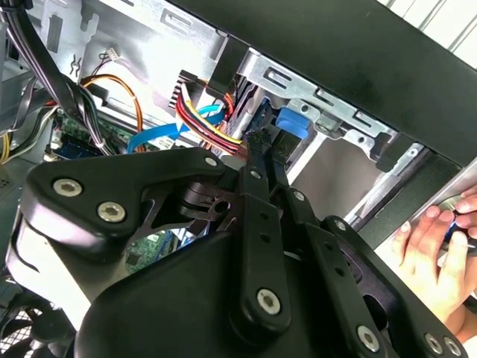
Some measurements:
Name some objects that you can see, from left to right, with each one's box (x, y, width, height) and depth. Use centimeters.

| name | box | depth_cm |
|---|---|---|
| black cable bundle | [0, 0, 116, 155] | 21.1 |
| black cooling fan | [0, 291, 75, 67] | 32.6 |
| black cable bundle | [10, 108, 38, 49] | 30.8 |
| green circuit board | [62, 116, 71, 27] | 30.3 |
| orange wire | [84, 74, 61, 77] | 26.6 |
| white wire connector | [106, 47, 14, 15] | 27.5 |
| green circuit board | [126, 231, 48, 43] | 40.3 |
| red and yellow wires | [176, 84, 65, 71] | 15.7 |
| blue plastic latch | [276, 108, 34, 31] | 14.6 |

